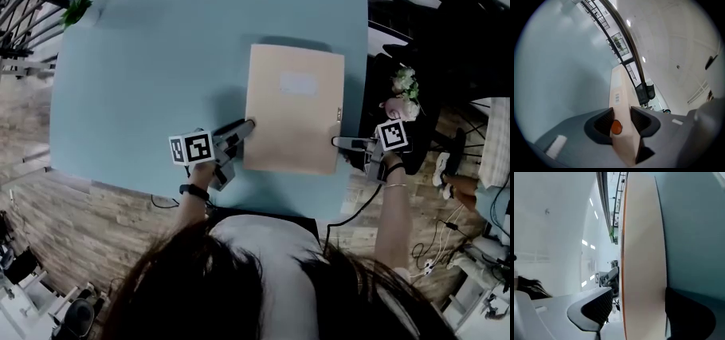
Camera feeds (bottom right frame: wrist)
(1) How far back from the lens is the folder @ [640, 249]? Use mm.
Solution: around 85 mm
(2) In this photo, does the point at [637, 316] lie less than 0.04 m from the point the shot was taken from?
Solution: no
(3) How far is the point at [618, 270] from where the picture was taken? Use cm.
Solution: around 31.0 cm
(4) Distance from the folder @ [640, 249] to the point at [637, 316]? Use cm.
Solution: around 7.4 cm
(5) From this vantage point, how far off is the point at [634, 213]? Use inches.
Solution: around 3.5 in
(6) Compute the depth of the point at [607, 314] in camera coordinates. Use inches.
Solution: around 3.4 in
